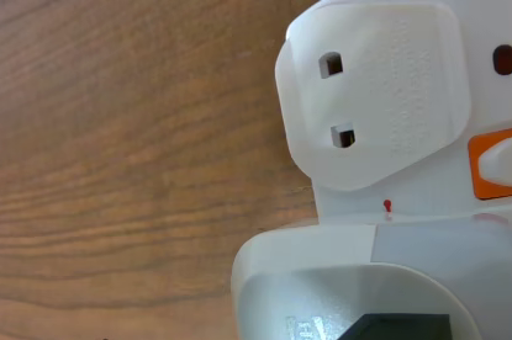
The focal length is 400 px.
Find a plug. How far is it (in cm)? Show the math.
Position in the image: (373, 72)
Edge pixels: (281, 104), (466, 75)
Apparent size = √((466 − 281)² + (104 − 75)²) = 187 px
Actual size ≈ 4.7 cm
Distance = focal length × actual size / apparent size = 400 × 4.7 / 187 = 10.1 cm
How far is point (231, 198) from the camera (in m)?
0.160
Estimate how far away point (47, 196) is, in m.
0.209
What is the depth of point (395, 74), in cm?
9.6
